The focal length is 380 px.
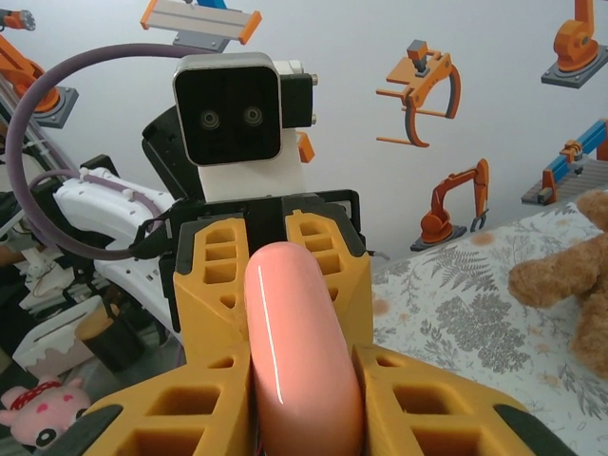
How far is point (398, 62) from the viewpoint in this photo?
637 millimetres

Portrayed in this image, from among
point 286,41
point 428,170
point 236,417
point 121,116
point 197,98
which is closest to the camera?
point 236,417

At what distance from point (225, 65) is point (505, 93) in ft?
2.230

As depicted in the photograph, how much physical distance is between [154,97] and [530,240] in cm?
70.0

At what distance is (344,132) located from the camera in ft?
2.259

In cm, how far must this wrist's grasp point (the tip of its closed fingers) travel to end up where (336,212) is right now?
7.9

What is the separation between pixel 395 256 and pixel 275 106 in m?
0.708

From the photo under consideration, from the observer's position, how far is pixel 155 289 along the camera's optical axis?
1.516 ft

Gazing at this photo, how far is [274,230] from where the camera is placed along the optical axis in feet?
0.571

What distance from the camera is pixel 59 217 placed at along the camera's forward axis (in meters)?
0.417

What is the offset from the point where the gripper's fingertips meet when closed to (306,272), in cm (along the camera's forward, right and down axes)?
(0.2, 0.0, -2.3)

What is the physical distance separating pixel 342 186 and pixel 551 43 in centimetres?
43.2

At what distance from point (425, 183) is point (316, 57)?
1.049ft

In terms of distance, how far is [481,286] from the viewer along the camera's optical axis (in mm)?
603

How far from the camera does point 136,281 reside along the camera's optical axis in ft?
1.519

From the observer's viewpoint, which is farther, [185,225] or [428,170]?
[428,170]

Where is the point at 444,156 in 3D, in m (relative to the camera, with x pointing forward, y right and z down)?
(0.722, 0.269, -0.137)

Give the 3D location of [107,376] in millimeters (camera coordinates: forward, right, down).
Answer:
(778, -413, 313)

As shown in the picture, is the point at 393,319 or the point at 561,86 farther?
the point at 561,86

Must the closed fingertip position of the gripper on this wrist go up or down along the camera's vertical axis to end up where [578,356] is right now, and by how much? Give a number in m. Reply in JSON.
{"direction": "down", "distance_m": 0.109}

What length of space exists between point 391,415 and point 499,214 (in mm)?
832

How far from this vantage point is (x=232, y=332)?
0.105m

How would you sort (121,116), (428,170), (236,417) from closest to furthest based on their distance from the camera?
1. (236,417)
2. (121,116)
3. (428,170)

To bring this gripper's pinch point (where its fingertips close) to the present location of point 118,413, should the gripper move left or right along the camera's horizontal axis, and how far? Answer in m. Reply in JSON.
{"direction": "left", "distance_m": 0.032}

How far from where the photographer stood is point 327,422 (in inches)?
2.72

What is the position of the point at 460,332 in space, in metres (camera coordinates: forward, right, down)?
(0.545, 0.227, 0.155)
